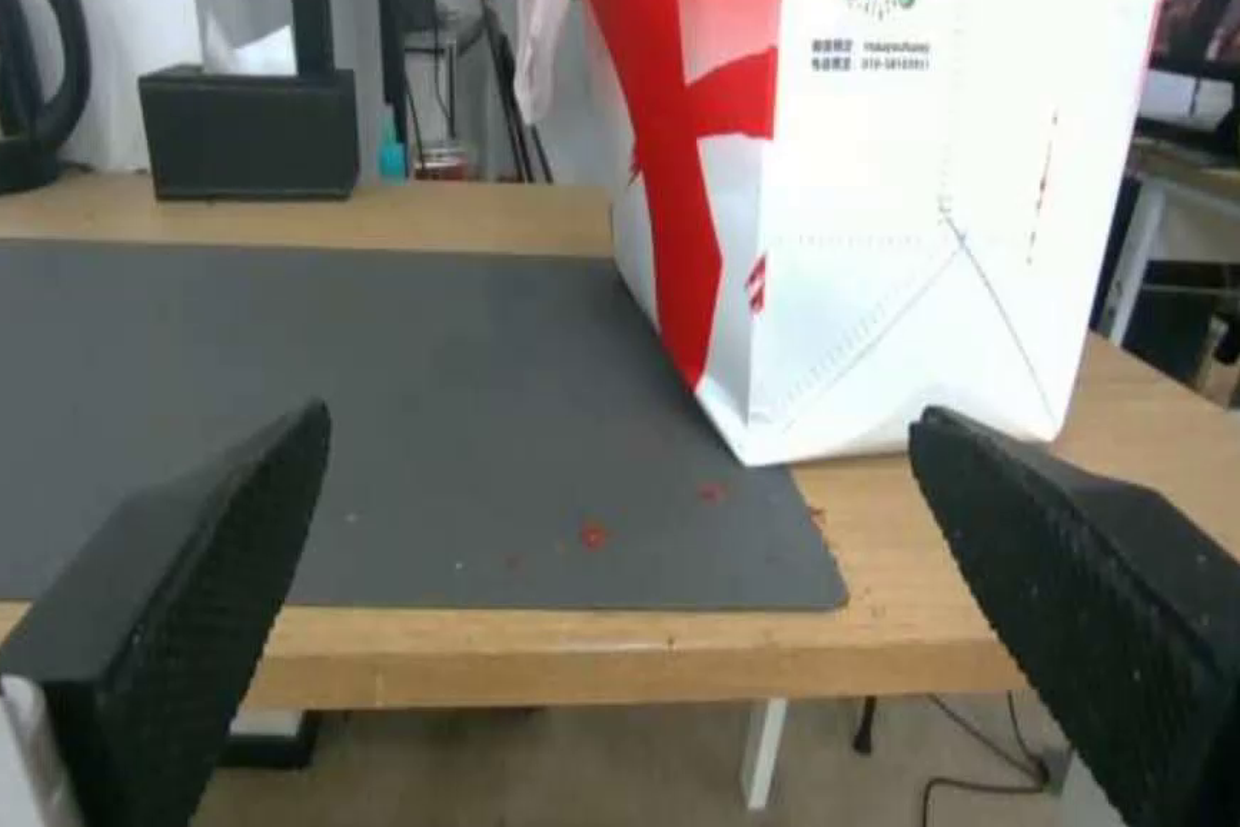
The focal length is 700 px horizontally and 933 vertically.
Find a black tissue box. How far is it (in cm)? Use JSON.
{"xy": [266, 138], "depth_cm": 69.4}
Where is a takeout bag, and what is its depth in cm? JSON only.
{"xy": [867, 109], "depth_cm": 30.4}
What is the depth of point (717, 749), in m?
1.323
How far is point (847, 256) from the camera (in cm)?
31.7
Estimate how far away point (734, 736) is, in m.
1.349
